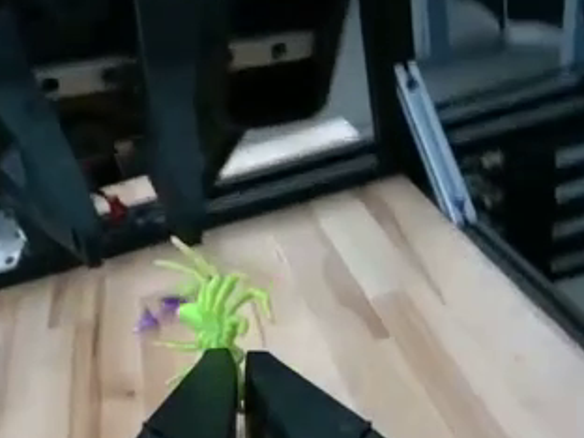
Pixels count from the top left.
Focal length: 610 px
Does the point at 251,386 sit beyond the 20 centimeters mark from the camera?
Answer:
no
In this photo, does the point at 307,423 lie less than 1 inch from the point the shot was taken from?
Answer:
no
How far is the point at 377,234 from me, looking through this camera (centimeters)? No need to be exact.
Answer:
roughly 54 centimeters
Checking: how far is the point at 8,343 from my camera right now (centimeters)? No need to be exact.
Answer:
roughly 49 centimeters
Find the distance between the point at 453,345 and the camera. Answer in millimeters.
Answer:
roughly 411 millimeters
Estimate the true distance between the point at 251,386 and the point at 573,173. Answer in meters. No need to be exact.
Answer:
roughly 0.64 meters
